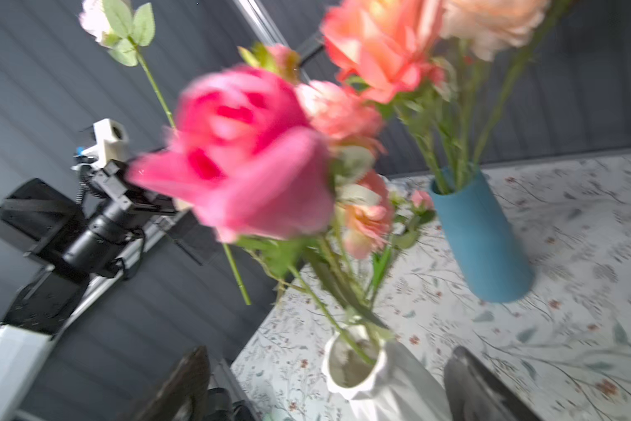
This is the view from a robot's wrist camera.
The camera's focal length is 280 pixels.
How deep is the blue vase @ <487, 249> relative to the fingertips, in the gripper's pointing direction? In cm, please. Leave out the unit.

26.0

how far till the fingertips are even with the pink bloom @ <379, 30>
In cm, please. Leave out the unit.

11.4

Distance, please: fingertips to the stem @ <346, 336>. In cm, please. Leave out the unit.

20.1

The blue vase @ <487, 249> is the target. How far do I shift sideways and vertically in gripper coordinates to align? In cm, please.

23.0 right, 14.5 down

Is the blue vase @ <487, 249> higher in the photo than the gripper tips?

yes

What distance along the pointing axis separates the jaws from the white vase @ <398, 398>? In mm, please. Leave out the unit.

84

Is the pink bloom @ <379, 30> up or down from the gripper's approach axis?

up

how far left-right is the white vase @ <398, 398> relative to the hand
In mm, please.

64 right

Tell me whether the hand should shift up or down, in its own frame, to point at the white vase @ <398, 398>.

down

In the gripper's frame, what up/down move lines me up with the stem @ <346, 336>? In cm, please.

15.1 down

